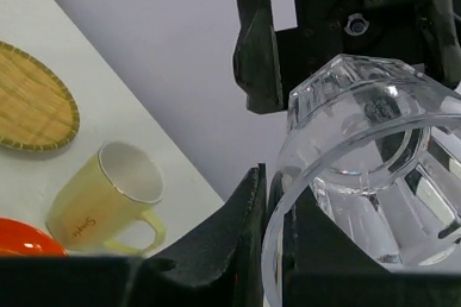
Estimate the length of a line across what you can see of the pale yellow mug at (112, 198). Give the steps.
Actual size ~ 10.7 cm
Edges: (56, 198), (161, 198)
Size in pixels = 161 - 56 = 105 px
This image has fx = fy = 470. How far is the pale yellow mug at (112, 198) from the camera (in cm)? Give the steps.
Depth = focal length * actual size / size in pixels = 470 * 10.7 / 105 = 47.9 cm
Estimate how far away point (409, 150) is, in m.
0.173
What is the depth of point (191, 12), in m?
0.812
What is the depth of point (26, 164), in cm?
52.7
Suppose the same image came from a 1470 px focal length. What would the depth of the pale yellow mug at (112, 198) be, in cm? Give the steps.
Depth = focal length * actual size / size in pixels = 1470 * 10.7 / 105 = 149.8 cm
